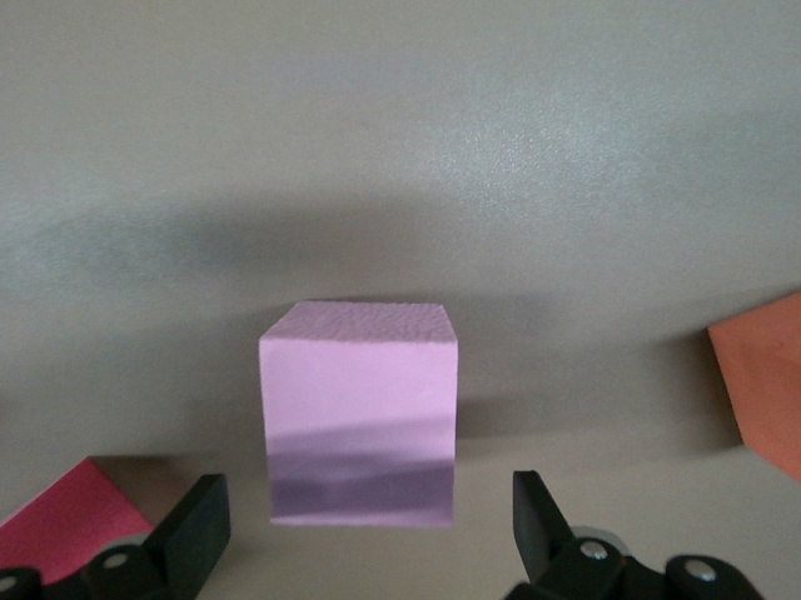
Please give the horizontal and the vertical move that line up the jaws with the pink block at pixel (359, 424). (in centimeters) left by 0.3cm / up by 2.4cm
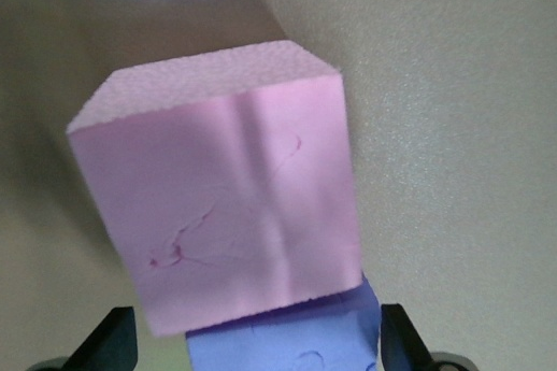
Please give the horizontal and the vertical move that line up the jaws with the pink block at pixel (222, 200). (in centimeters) left by 0.5cm / up by 5.7cm
